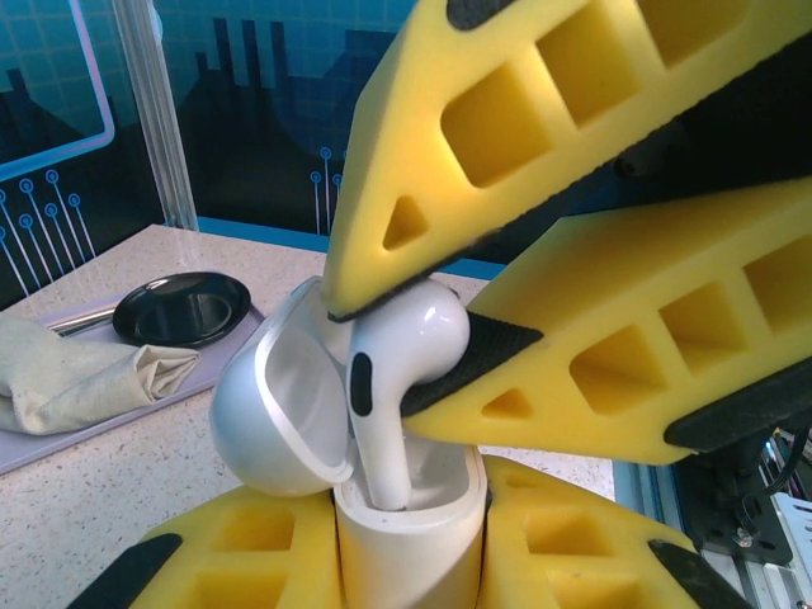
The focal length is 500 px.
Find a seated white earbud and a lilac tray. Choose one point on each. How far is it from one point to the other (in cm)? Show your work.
Seated white earbud: at (410, 341), depth ~ 6.1 cm
Lilac tray: at (20, 449), depth ~ 41.7 cm
Offset across the image ~ 35.1 cm
Depth offset = 41.7 - 6.1 = 35.6 cm
Distance = sqrt(offset across the image**2 + depth offset**2) = sqrt(35.1**2 + 35.6**2) = 50.0 cm
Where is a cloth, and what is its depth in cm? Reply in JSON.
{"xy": [60, 383], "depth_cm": 46.0}
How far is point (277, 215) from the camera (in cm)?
81.7
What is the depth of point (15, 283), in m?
0.607
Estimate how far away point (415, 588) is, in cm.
6.2
